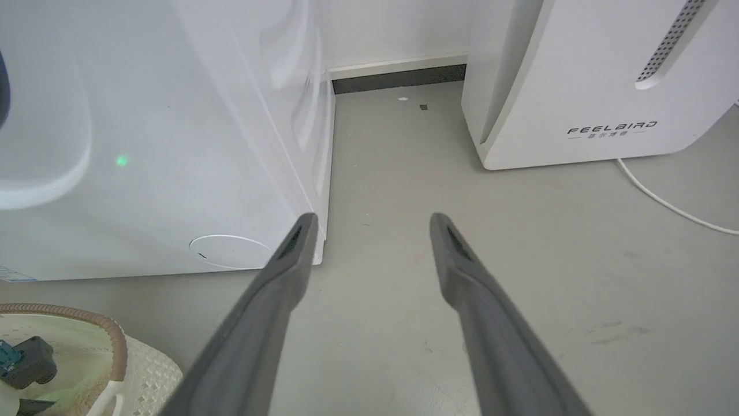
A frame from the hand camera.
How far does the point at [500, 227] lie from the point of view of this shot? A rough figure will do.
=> ~0.49m
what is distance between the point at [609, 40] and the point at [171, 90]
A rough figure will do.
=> ~0.46m
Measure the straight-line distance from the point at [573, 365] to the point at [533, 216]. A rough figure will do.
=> ~0.23m
